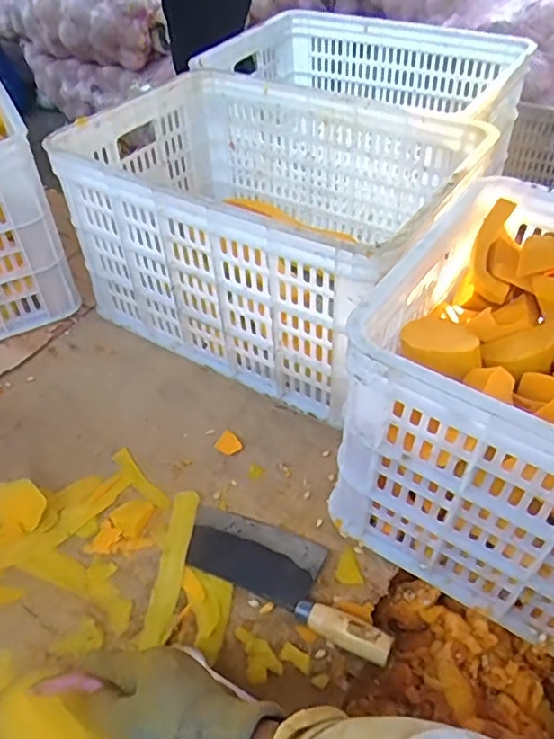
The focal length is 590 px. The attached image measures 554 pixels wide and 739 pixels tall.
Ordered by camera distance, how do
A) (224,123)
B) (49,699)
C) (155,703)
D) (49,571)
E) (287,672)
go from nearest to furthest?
(155,703) → (49,699) → (287,672) → (49,571) → (224,123)

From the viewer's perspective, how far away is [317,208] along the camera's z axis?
1063mm

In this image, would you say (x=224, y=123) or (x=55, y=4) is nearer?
(x=224, y=123)

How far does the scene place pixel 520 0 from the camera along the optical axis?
56.13 inches

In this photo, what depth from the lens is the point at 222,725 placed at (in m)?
0.402

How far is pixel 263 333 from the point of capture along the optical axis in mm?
785

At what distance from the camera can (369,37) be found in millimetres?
1176

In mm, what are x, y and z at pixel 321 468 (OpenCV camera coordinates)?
(58, 130, 776)

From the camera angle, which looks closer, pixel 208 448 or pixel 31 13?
pixel 208 448

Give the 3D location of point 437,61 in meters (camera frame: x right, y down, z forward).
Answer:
(0.305, -0.585, 1.125)

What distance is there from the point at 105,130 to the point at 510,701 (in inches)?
35.16

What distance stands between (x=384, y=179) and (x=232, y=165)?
1.009 ft

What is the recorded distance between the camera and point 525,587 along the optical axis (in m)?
0.568

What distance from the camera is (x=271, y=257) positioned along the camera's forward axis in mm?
682

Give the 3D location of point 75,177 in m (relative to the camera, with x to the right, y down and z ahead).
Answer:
(-0.274, -0.260, 0.804)

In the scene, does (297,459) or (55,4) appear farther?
(55,4)

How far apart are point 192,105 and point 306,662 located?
34.60 inches

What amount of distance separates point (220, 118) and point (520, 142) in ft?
3.138

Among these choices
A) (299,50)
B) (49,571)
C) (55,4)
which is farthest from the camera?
(55,4)

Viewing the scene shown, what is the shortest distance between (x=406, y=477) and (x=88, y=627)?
37.2 centimetres

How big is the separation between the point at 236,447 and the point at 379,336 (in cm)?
31.8

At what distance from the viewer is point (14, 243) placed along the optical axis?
2.909 ft

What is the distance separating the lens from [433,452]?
53.4 cm
